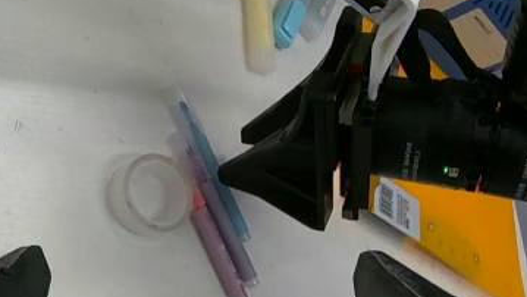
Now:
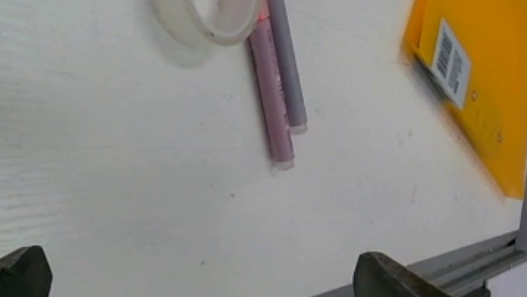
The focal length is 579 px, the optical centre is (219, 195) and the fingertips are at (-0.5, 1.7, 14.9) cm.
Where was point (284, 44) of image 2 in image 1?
[222, 221]
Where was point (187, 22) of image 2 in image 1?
[134, 221]
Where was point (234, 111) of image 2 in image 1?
[192, 277]
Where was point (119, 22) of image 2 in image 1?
[87, 231]
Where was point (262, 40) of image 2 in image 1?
[202, 221]
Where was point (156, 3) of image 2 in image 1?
[114, 213]
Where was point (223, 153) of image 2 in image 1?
out of view
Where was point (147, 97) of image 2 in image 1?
[116, 278]
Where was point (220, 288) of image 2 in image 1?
out of view
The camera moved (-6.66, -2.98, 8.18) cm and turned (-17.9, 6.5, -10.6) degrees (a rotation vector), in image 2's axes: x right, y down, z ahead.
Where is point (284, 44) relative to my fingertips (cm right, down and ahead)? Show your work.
In image 1: (222, 221)
Lens distortion: small
Without the rotation = (222, 221) rotated by (17.9, -6.5, 10.6) degrees = (167, 31)
Shift in x = 167 − 284 = -117 px
Pixels from centre = 167 − 219 = -52 px
Depth = (focal length × move right − pixels from centre × move ahead) ÷ shift = (579 × (-6.66) − (-52) × 8.18) ÷ (-117) = (-3856.14 − (-425.36)) ÷ (-117) = -3430.78 ÷ (-117) = 29.3 cm
Right of the camera = (x − centre x) × depth ÷ focal length = (284 − 219) × 29.3 ÷ 579 = 3.3 cm
Down from the camera = (y − centre y) × depth ÷ focal length = (44 − 195) × 29.3 ÷ 579 = -7.6 cm
Offset = (right, down, depth) − fingertips = (3.3, -7.6, 29.3) − (-0.5, 1.7, 14.9) = (3.8, -9.3, 14.4) cm
Between the fingers? no
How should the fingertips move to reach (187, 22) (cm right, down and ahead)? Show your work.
In image 1: (134, 221)
Lens distortion: small
Without the rotation = (134, 221) rotated by (17.9, -6.5, 10.6) degrees = (74, 12)
Shift in x = 74 − 187 = -113 px
Pixels from centre = 74 − 219 = -145 px
Depth = (focal length × move right − pixels from centre × move ahead) ÷ shift = (579 × (-6.66) − (-145) × 8.18) ÷ (-113) = (-3856.14 − (-1186.1)) ÷ (-113) = -2670.04 ÷ (-113) = 23.6 cm
Right of the camera = (x − centre x) × depth ÷ focal length = (187 − 219) × 23.6 ÷ 579 = -1.3 cm
Down from the camera = (y − centre y) × depth ÷ focal length = (22 − 195) × 23.6 ÷ 579 = -7.1 cm
Offset = (right, down, depth) − fingertips = (-1.3, -7.1, 23.6) − (-0.5, 1.7, 14.9) = (-0.8, -8.8, 8.7) cm
Between the fingers? no
